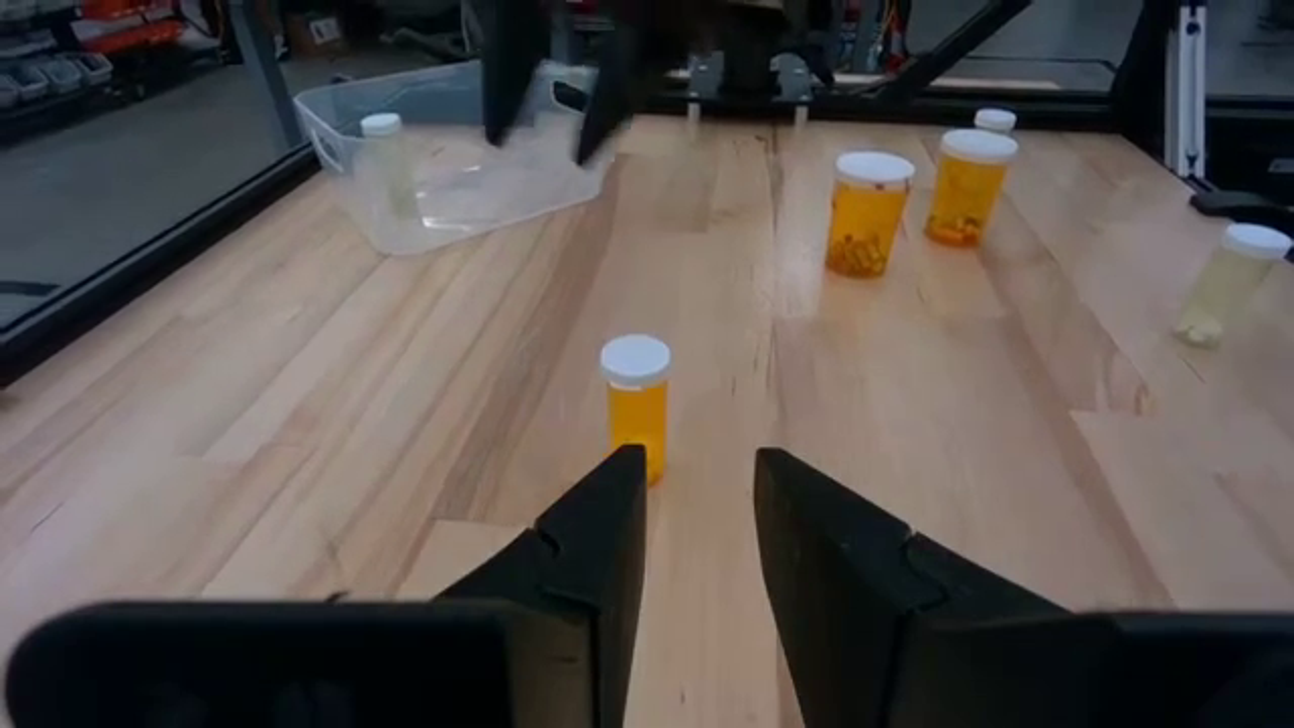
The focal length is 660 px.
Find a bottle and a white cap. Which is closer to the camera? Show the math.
Bottle: at (1256, 245), depth ~ 32.0 cm
White cap: at (973, 144), depth ~ 42.2 cm
Comparison: 32.0 < 42.2
Answer: bottle
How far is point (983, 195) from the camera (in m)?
0.430
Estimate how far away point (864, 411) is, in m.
0.318
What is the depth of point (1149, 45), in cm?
58.7
